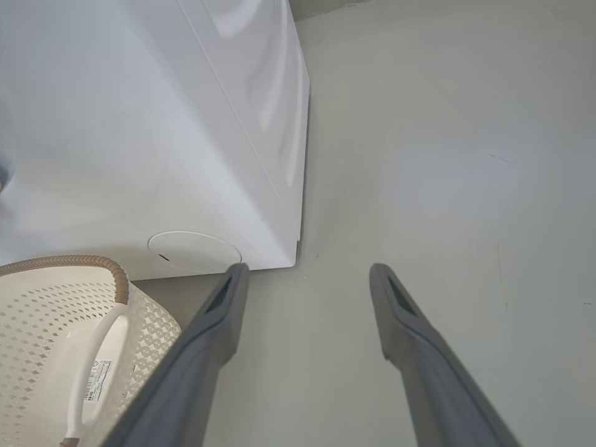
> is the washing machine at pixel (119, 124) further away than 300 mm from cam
No.
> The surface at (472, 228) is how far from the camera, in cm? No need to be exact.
Approximately 37 cm.
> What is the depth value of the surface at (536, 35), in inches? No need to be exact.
Approximately 20 in.
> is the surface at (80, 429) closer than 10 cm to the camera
No.
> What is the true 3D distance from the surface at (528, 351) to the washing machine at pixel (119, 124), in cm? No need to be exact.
Approximately 41 cm.
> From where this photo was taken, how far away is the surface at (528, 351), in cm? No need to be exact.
Approximately 29 cm.
